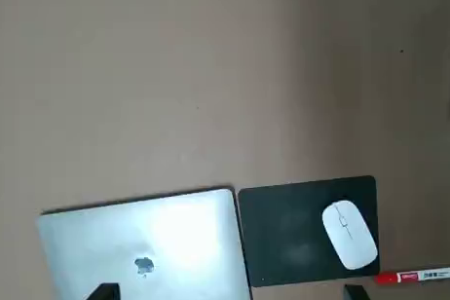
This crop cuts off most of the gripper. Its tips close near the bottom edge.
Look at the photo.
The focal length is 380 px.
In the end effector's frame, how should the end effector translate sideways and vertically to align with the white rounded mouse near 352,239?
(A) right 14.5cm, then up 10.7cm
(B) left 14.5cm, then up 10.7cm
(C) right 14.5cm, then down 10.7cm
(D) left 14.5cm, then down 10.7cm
(C)
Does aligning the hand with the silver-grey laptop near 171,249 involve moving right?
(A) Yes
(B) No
(B)
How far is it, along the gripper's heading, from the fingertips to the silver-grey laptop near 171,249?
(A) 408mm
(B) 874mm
(A)
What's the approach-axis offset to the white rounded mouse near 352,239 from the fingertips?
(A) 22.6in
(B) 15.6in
(B)
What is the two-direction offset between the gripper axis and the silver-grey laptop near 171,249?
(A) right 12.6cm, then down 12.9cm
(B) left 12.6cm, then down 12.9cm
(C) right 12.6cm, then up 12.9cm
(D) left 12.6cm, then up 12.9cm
(B)
